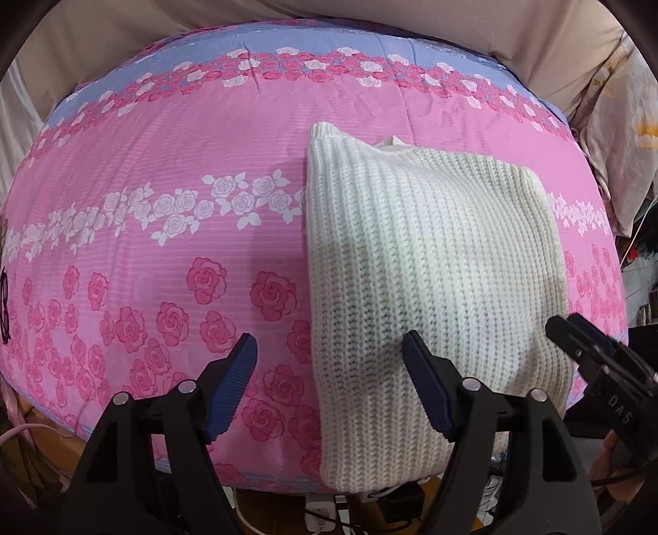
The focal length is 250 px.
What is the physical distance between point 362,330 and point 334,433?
2.60 inches

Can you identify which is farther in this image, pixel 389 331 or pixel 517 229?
pixel 517 229

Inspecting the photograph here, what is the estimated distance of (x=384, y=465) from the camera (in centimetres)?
11.0

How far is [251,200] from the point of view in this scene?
21.1 cm

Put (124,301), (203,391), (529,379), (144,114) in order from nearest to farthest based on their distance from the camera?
(203,391) → (529,379) → (124,301) → (144,114)

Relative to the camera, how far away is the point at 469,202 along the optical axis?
151 mm

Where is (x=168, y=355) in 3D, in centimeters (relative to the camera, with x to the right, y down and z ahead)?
(-12.7, 7.0, 16.4)

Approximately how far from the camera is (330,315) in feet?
0.439

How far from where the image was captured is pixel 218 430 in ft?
0.201

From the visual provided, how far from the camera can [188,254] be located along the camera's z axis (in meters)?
0.191

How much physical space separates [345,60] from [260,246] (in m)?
0.335

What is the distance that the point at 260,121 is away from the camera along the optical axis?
24.1 centimetres

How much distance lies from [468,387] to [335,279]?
0.087 m

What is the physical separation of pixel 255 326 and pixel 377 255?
0.107 meters

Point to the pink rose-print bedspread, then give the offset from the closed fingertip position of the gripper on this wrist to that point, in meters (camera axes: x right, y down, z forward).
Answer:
(165, 231), offset (-0.148, -0.068, 0.064)

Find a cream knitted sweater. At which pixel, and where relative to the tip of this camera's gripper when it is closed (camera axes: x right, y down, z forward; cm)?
(432, 264), offset (5.7, -3.7, -0.1)

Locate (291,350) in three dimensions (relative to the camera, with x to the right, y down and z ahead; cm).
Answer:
(-2.7, 6.1, 17.8)

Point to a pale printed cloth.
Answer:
(621, 124)

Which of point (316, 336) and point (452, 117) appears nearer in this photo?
point (316, 336)

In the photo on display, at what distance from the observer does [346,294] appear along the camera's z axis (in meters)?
0.132
